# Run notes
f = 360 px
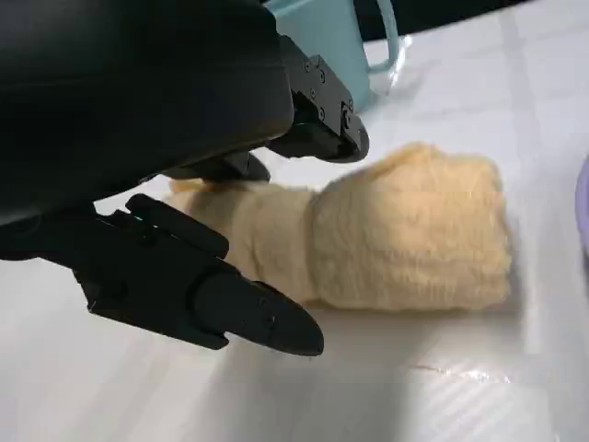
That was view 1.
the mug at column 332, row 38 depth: 279 millimetres.
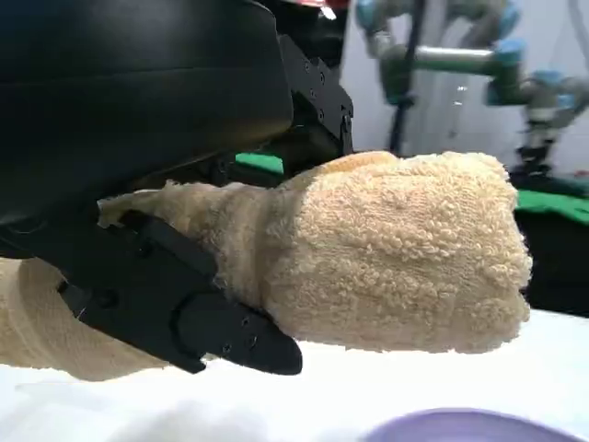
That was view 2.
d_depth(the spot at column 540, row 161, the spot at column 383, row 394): 813 millimetres.
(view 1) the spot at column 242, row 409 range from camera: 158 millimetres.
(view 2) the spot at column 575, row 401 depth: 278 millimetres.
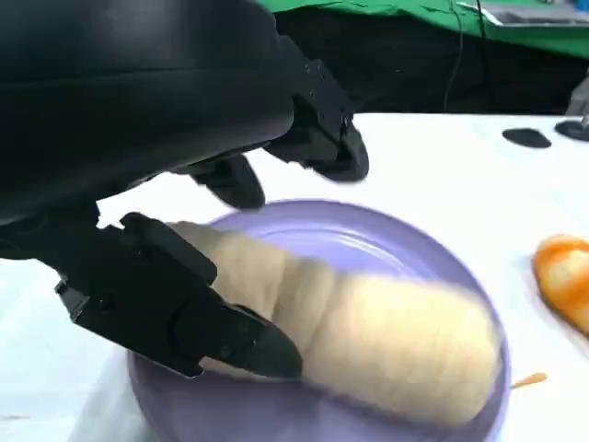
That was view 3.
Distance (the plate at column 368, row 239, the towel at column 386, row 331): 123 millimetres.
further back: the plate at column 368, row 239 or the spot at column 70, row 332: The plate at column 368, row 239.
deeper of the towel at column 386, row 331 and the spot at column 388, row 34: The spot at column 388, row 34.
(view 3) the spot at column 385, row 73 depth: 718 millimetres.
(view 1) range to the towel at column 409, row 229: 125 millimetres.
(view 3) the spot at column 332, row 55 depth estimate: 703 millimetres.
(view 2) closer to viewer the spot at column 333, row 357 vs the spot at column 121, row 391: The spot at column 121, row 391.
